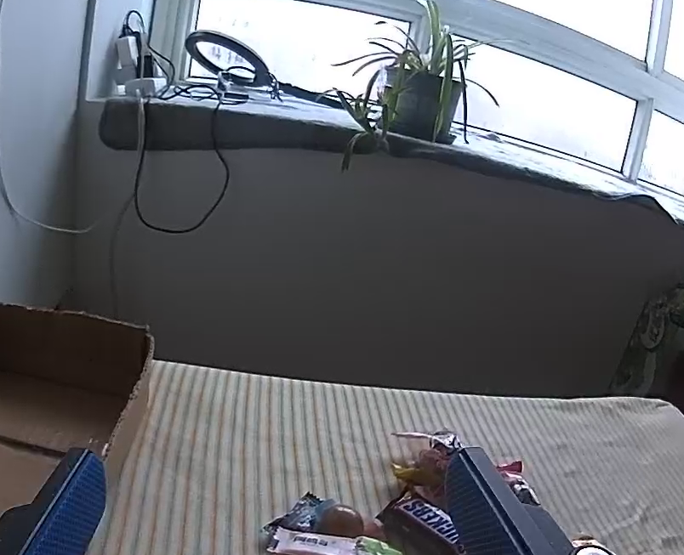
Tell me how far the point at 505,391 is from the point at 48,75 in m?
0.95

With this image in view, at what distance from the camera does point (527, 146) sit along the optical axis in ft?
5.26

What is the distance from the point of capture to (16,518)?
7.3cm

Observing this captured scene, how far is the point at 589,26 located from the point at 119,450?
1.86 meters

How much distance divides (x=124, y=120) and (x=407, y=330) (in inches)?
22.61

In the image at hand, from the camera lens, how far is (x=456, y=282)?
88.1 centimetres

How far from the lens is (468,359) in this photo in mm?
941

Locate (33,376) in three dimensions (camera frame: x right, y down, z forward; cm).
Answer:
(-24.9, 7.8, 36.7)

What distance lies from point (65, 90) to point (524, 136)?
1.41m

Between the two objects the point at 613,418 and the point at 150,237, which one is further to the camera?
the point at 150,237

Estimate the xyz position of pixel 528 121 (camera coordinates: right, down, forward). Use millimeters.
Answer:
(623, -516, 1599)

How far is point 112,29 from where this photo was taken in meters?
0.76

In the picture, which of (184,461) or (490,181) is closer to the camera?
(184,461)

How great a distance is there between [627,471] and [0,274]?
0.71 meters

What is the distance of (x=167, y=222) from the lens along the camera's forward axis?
776 millimetres

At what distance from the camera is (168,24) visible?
1294 mm

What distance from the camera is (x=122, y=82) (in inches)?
31.91

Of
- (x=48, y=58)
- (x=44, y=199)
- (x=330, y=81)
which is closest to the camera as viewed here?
(x=48, y=58)

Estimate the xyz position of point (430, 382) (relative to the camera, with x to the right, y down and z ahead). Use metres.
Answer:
(0.166, 0.192, 0.944)

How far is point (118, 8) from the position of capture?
2.484ft

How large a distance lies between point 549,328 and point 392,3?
1.03m

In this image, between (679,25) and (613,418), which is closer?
(613,418)

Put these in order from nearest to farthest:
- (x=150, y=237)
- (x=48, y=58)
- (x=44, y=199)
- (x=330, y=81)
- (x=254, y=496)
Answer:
(x=254, y=496) → (x=48, y=58) → (x=44, y=199) → (x=150, y=237) → (x=330, y=81)
